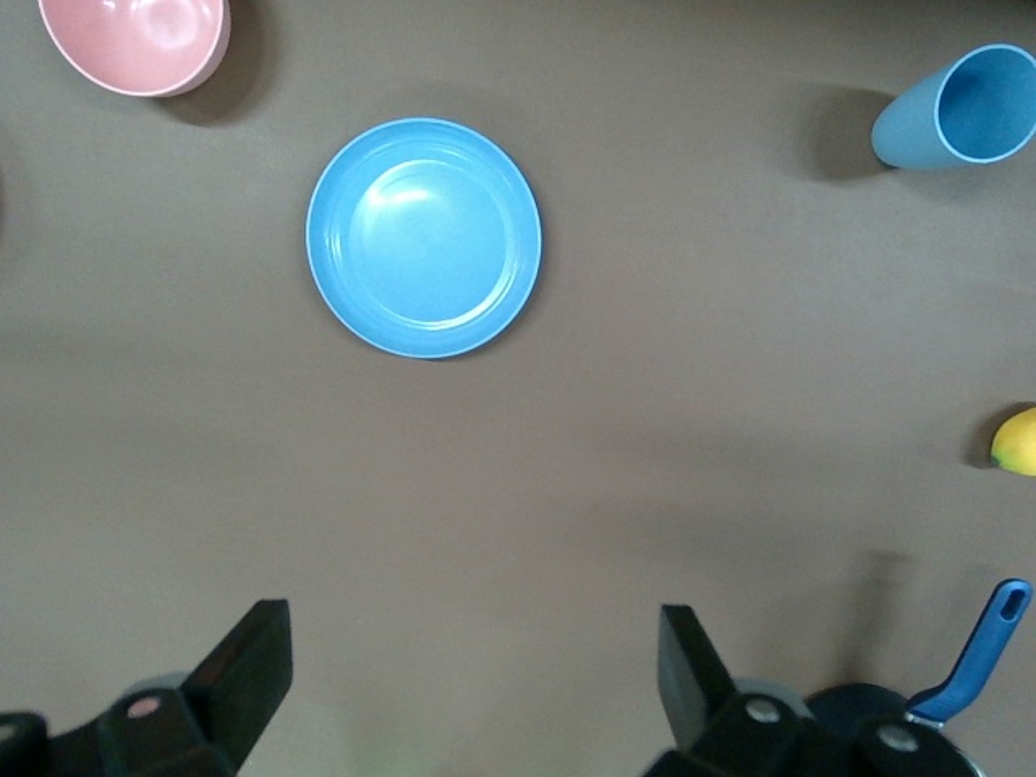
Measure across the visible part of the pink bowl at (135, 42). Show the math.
Actual span: about 12.4 cm
Opposite edges: (59, 49), (225, 49)
Span in pixels = 225 - 59 = 166 px
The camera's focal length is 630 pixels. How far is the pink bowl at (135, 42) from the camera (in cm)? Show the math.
Depth = focal length * actual span / span in pixels = 630 * 12.4 / 166 = 47.1 cm
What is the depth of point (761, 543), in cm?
61.4
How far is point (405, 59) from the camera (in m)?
0.52
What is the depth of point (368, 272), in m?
0.55
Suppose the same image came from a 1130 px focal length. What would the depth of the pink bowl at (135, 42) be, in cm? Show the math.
Depth = focal length * actual span / span in pixels = 1130 * 12.4 / 166 = 84.4 cm
